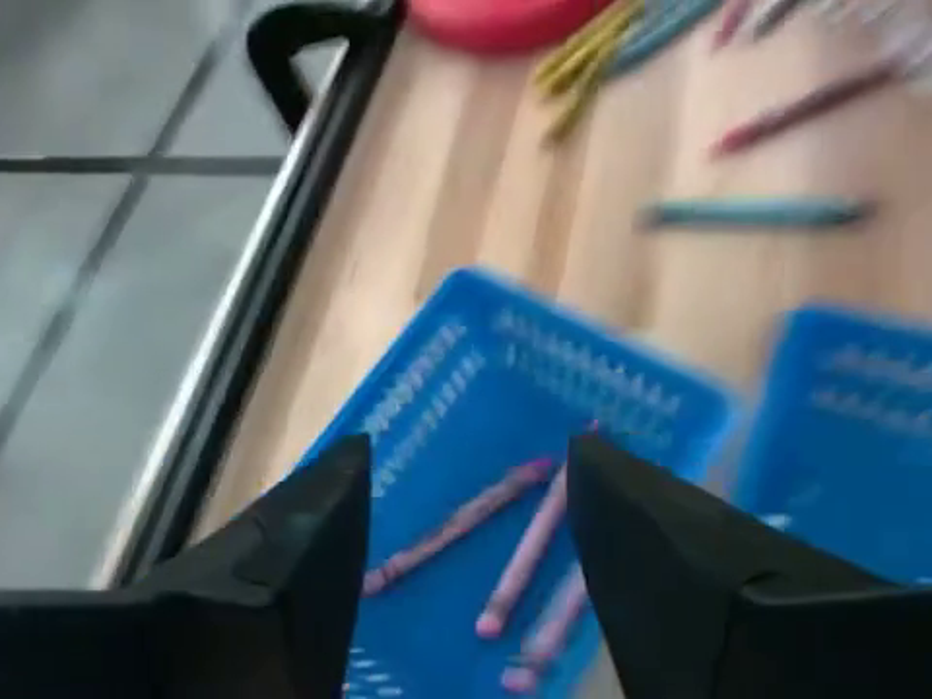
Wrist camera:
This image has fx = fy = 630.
- Of the two ends of the x-interval covering the magenta crayon located at (548, 639) and the red crayon located at (832, 96), which, left or right, is set by the red crayon located at (832, 96)? Format: JSON
- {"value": "right"}
- If this image were shown on a transparent display and viewed from its back, is the magenta crayon located at (548, 639) to the left or right of the red crayon located at (832, 96)? Format: JSON
- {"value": "right"}
